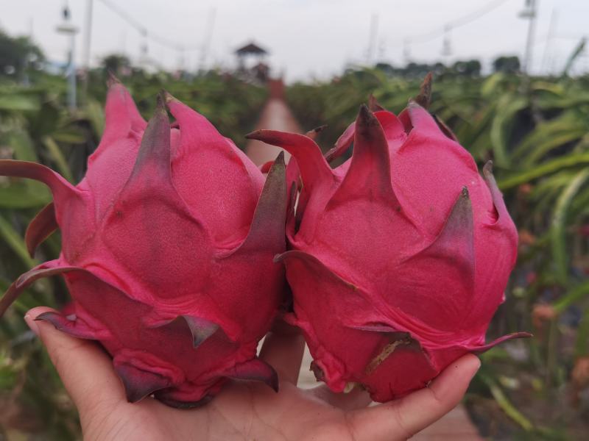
> Please tell me the depth of the dragon fruit at [394, 251] as seen from the camera. In millimetres, please. Return JSON.
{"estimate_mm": 328}
> What's the distance from my viewpoint to the spot at [216, 206], in millimetres? Return JSON.
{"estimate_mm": 340}
> Estimate, in the real 3D scene, the distance from the dragon fruit at [394, 251] to the spot at [452, 273]. In millimetres, please. Return JSON.
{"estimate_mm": 24}
> distance from camera to the spot at [124, 298], in millimetres? Return JSON.
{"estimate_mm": 333}
> How far would I have to move to get from the spot at [379, 355] to the spot at [124, 298] in a straight line, in millimetres? Return JSON.
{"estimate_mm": 106}
> Estimate the distance from the camera to the spot at [452, 273]. In millimetres, please. Return JSON.
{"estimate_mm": 326}
> Estimate the camera's range to the spot at [379, 355]. In millimetres, please. Return JSON.
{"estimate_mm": 333}
